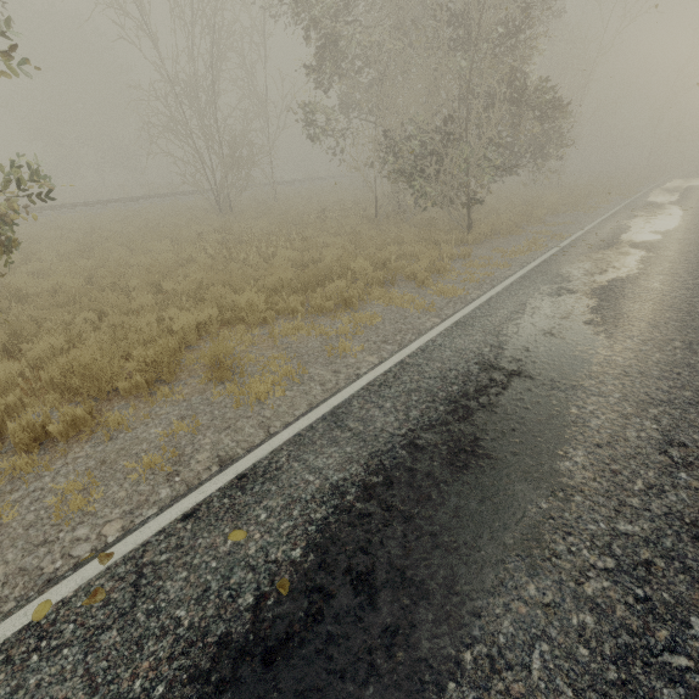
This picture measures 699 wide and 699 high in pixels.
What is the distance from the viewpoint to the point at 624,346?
5848 millimetres

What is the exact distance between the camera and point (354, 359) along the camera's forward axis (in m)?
6.28

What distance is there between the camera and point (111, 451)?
14.7 ft

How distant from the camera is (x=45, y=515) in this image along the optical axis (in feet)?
12.1

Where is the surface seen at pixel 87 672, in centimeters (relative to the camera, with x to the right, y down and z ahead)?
(-161, 198, 237)

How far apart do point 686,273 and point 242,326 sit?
32.0ft

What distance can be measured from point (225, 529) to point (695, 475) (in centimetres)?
417

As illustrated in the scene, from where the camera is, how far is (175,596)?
2773 millimetres

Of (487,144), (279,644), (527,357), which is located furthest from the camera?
(487,144)

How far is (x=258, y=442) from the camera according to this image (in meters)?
4.48

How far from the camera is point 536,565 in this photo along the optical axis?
2.85m

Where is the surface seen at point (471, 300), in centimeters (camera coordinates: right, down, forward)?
(264, -107, 847)

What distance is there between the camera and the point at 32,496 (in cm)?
390

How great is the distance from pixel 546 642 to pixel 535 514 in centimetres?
99

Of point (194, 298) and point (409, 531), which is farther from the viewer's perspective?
point (194, 298)

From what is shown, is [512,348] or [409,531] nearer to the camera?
[409,531]

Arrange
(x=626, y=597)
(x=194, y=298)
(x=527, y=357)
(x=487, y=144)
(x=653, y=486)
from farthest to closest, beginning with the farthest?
(x=487, y=144) → (x=194, y=298) → (x=527, y=357) → (x=653, y=486) → (x=626, y=597)

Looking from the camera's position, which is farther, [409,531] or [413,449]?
[413,449]

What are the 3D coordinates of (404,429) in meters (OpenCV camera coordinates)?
(0.61, 0.88, 4.35)

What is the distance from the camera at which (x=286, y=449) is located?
4.17 m

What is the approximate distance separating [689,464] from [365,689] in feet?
11.5

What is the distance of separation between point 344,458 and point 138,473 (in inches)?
88.0
